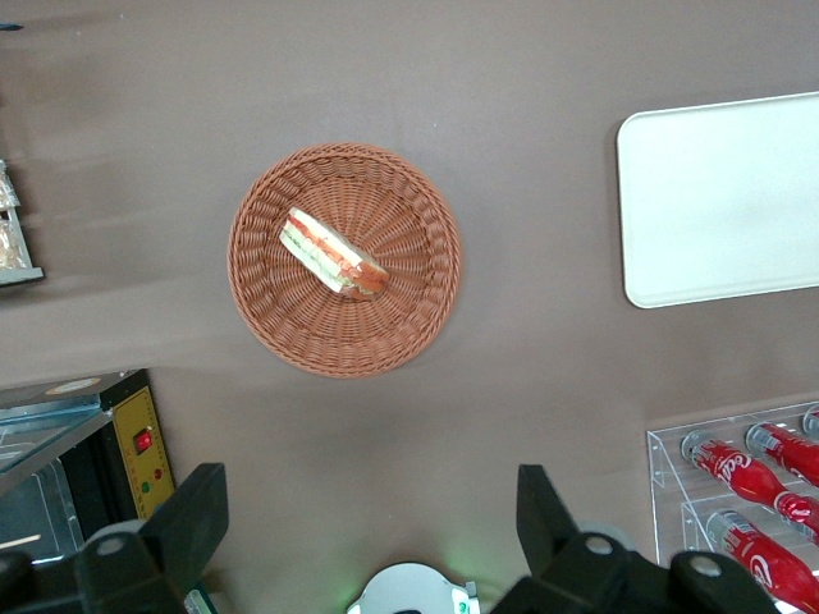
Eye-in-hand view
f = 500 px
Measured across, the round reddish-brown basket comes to 29cm.
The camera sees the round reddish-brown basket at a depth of 65cm.
